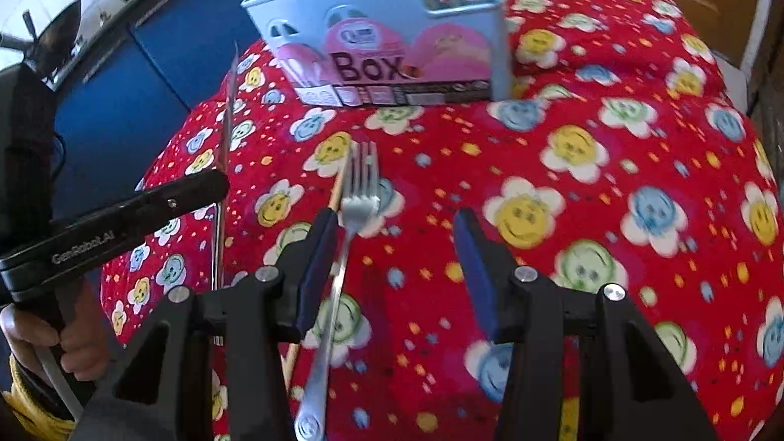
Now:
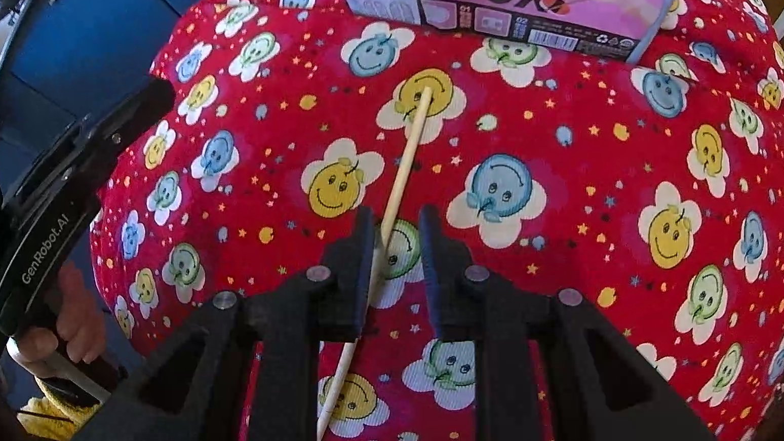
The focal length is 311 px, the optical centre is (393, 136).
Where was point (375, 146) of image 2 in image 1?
[299, 181]
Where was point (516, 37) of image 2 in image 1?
[400, 102]
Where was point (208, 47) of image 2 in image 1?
[210, 130]
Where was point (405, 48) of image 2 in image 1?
[328, 121]
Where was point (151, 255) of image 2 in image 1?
[150, 266]
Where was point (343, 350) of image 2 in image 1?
hidden
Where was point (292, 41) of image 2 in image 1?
[263, 124]
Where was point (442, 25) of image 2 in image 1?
[352, 103]
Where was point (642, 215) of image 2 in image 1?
[488, 205]
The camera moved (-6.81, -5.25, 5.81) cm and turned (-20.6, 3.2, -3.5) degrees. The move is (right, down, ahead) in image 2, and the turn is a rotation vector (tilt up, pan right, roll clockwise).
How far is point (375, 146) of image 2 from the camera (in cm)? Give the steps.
In image 1: (299, 181)
Lens distortion: small
With the camera's turn undone = (299, 181) rotated by (20.6, -3.2, 3.5) degrees = (279, 61)
Shift in x = 279 − 375 = -96 px
Pixels from centre = 279 − 393 = -114 px
Depth = (focal length × move right − pixels from centre × move ahead) ÷ shift = (311 × (-6.81) − (-114) × 5.81) ÷ (-96) = (-2117.91 − (-662.34)) ÷ (-96) = -1455.57 ÷ (-96) = 15.2 cm
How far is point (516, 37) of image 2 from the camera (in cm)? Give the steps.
In image 1: (400, 102)
Lens distortion: too large to triangulate
Estimated depth ≈ 15.1 cm
